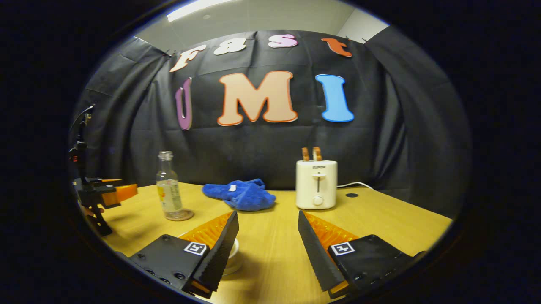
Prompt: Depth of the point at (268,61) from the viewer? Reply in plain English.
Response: 600 millimetres, roughly.

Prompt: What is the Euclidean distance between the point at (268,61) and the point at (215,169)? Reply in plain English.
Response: Estimated: 746 millimetres.

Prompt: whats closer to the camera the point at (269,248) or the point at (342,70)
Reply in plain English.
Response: The point at (269,248) sits closer.

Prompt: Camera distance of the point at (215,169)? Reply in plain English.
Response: That's 677 millimetres.

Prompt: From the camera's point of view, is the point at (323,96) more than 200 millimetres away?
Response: Yes.

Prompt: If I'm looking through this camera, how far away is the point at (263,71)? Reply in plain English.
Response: Roughly 602 millimetres.

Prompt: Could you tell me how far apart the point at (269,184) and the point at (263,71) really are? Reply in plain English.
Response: Roughly 687 millimetres.

